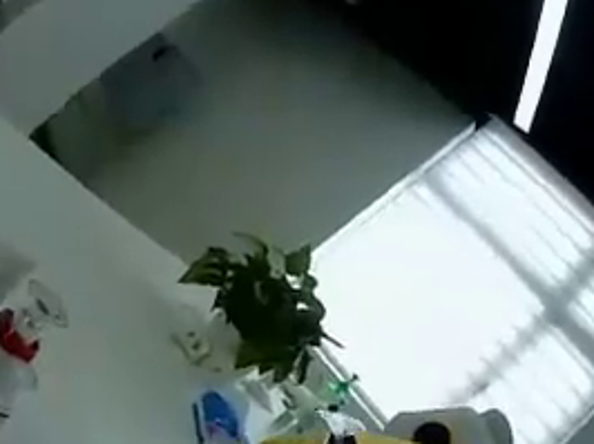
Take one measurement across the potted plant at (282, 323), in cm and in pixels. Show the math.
Physical size ≈ 31.9 cm
Edge pixels: (238, 253), (307, 362)
Size in the image = √((307 - 238)² + (362 - 253)²) = 129 px
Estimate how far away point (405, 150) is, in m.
2.847
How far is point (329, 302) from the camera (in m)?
2.573
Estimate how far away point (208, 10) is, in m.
3.469
